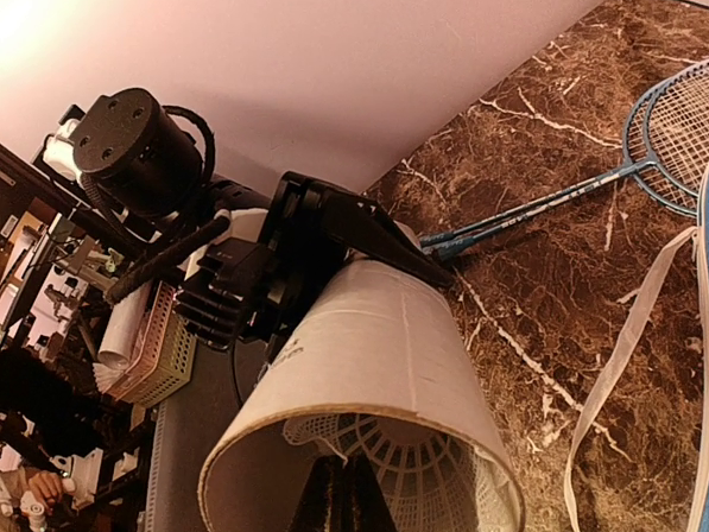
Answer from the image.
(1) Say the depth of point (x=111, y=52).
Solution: It's roughly 19.1 in from the lens.
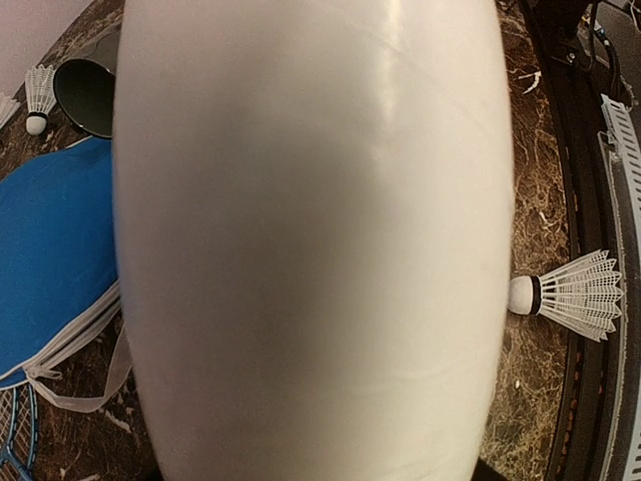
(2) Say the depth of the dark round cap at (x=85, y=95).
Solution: It's roughly 9.8 in from the lens.
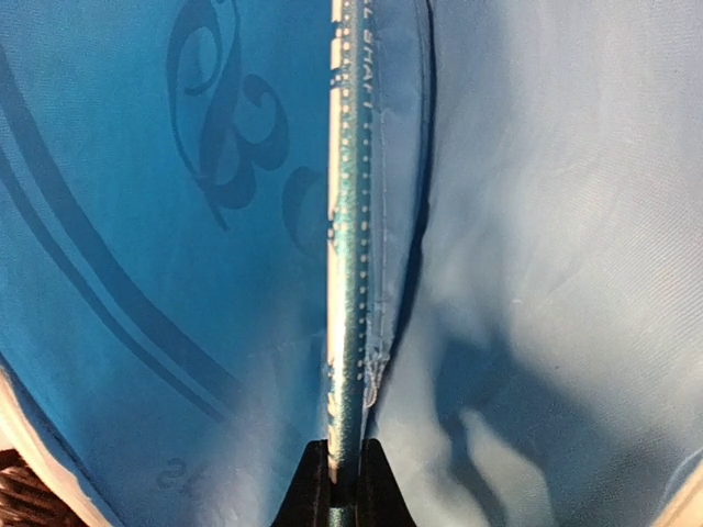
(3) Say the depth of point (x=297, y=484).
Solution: It's roughly 2.8 in from the lens.
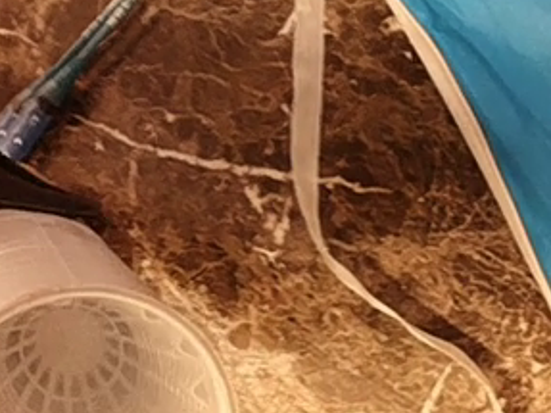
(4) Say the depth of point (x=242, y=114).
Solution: It's roughly 16.2 in from the lens.
